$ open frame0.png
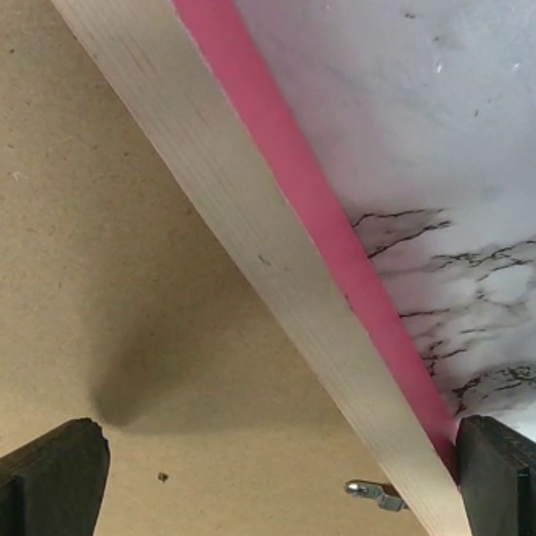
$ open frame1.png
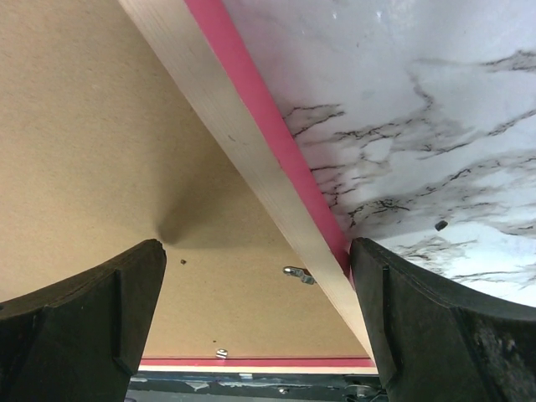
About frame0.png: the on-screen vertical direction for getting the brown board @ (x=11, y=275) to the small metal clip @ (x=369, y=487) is down
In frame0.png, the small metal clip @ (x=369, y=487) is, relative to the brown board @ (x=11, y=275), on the right.
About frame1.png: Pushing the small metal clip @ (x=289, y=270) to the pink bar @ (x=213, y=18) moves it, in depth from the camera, closer
